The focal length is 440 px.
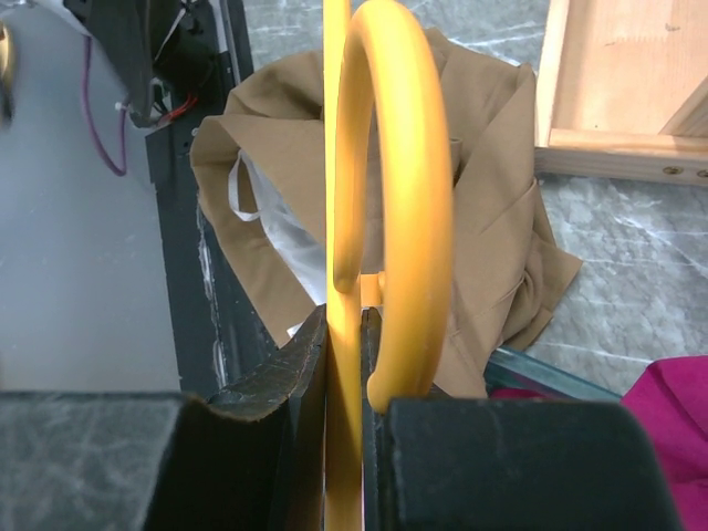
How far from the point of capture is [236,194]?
343 millimetres

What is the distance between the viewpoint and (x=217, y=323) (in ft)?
1.48

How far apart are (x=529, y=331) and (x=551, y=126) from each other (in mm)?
163

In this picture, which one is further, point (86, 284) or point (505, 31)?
point (86, 284)

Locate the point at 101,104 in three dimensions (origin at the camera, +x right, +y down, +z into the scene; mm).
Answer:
(-342, -208, 563)

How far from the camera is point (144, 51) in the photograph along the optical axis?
0.732ft

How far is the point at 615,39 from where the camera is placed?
14.98 inches

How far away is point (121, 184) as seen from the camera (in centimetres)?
52.7

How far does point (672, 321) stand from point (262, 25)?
517mm

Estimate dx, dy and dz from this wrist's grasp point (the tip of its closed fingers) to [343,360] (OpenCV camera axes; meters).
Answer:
(0.001, 0.005, -0.042)

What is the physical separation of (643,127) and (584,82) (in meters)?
0.06

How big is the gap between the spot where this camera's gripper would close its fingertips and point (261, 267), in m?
0.21

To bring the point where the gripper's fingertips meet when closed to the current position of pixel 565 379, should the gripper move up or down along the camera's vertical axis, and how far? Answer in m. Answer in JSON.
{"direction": "down", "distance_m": 0.056}

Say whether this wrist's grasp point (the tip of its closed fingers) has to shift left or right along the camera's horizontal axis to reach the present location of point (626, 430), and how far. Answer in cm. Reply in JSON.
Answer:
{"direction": "right", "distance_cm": 2.6}

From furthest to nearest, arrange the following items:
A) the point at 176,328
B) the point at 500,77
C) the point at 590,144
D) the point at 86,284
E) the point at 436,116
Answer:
the point at 86,284
the point at 176,328
the point at 500,77
the point at 590,144
the point at 436,116

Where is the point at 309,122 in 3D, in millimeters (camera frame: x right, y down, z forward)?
(-34, -90, 276)

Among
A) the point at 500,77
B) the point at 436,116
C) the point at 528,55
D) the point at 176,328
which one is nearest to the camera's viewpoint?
the point at 436,116

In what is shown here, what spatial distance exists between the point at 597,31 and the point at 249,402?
1.488 ft

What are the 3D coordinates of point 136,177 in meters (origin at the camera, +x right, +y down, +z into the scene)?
(-0.273, -0.104, 0.521)

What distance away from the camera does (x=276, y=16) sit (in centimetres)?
50.8

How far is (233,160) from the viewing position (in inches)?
13.61

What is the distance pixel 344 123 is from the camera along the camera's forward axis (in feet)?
0.34

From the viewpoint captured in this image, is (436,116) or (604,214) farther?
(604,214)

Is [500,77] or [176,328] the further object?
[176,328]

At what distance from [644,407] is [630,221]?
0.545 feet

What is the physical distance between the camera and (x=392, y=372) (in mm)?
63
